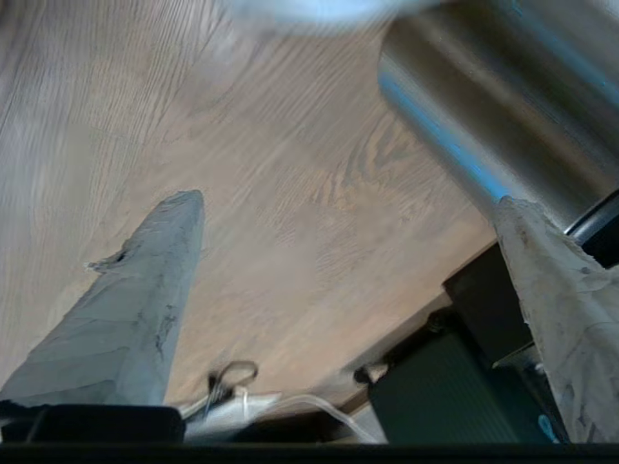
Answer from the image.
Checking: how far is the surface at [232, 225] from my camera right now? Roughly is fine. Use a full sentence.
Answer:
In this image, the depth of the surface at [232, 225] is roughly 64cm.
Does the camera see the surface at [363, 33] from a shorter distance than the surface at [333, 136]?
Answer:
yes
What's the depth of the surface at [258, 312] in this frame? Roughly is fine. Use a full sentence.
Answer:
The depth at the surface at [258, 312] is 88cm.
Where along the depth axis is the surface at [17, 281], counting from the camera? Roughly is fine. Use a full sentence.
Answer:
From where the picture was taken, the surface at [17, 281] is about 54cm away.
What depth does the camera see the surface at [347, 248] at? Roughly is fine. Use a full sentence.
Answer:
The distance between the camera and the surface at [347, 248] comes out to 82cm.
How far away from the viewer does the surface at [273, 45] sit? Roughly is fine. Use a full sentence.
Answer:
As far as I can tell, the surface at [273, 45] is 44cm from the camera.
